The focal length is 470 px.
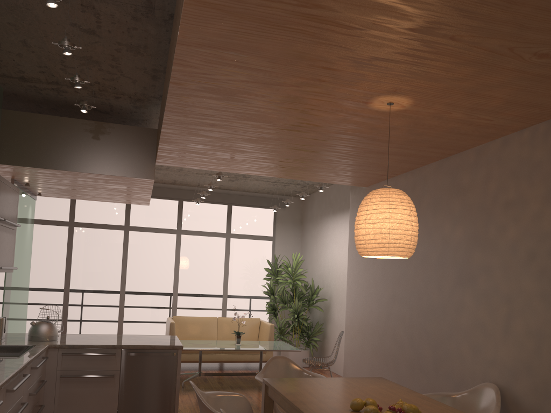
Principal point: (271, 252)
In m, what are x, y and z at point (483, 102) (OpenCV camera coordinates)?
(1.37, -0.97, 3.08)

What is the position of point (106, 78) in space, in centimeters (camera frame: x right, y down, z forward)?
(-156, -165, 449)

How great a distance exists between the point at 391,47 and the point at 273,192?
24.8 feet

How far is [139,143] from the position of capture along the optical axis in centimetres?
525

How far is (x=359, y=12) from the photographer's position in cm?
212

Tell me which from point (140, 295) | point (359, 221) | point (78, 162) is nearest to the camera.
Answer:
point (359, 221)

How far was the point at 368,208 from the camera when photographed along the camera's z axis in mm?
3014

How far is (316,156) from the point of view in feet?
15.1

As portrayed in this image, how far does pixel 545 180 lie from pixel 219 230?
285 inches

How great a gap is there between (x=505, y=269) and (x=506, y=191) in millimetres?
606

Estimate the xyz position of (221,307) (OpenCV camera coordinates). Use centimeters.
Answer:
(-104, 115, 986)

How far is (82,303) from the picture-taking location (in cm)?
912

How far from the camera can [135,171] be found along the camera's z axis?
5.23 meters

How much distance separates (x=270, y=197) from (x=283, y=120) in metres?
6.64

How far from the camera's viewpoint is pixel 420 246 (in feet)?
15.6

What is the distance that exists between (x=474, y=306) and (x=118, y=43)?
360 centimetres

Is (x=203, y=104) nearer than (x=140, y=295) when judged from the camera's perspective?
Yes

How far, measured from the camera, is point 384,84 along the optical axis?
113 inches

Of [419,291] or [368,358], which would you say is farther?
[368,358]

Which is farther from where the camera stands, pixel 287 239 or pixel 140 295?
pixel 287 239

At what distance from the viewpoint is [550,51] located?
2384 millimetres

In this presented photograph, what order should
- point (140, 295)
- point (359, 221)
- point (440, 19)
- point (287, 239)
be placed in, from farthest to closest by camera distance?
point (287, 239) → point (140, 295) → point (359, 221) → point (440, 19)

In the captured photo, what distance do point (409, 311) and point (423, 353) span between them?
46 centimetres
